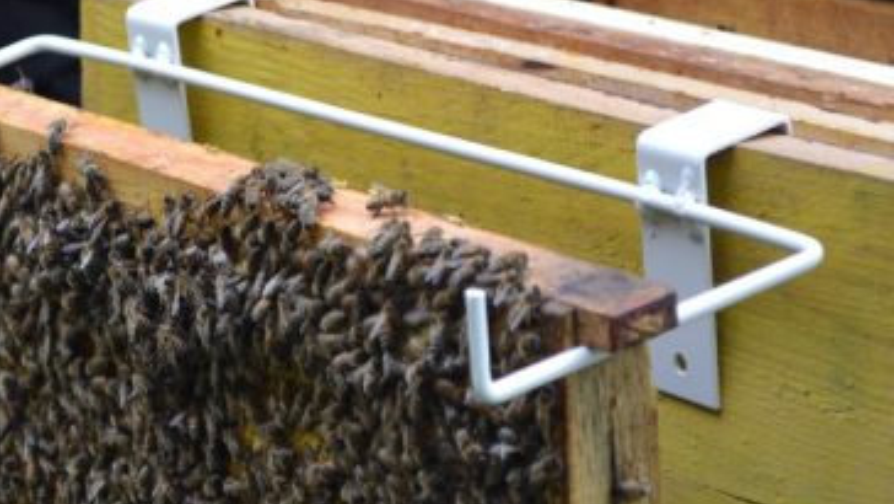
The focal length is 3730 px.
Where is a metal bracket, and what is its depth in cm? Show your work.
Position in the image: (688, 237)
Edge pixels: (679, 397), (703, 104)
Size in pixels = sqrt((703 - 679)**2 + (397 - 104)**2) = 294 px
True size ~ 13.1 cm
Distance from the camera = focal length * true size / size in pixels = 3730 * 13.1 / 294 = 166.2 cm
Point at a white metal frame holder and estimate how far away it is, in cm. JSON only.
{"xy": [421, 138], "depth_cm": 168.3}
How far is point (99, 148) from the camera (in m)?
1.772
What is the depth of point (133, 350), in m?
1.755
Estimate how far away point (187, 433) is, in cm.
175.4
